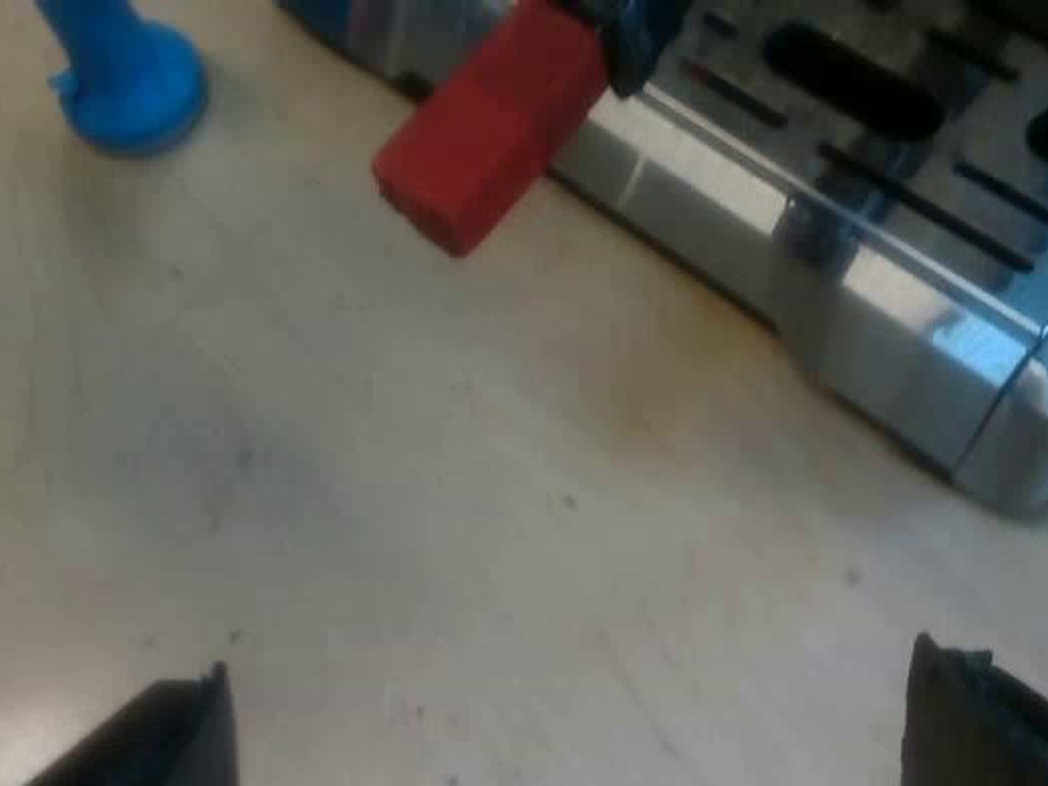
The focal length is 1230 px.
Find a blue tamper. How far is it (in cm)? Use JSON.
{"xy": [119, 79], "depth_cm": 41.8}
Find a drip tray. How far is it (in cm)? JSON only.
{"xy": [950, 182], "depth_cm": 33.5}
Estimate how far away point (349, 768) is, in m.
0.35
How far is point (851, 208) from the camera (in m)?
0.34
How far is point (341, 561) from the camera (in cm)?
37.5
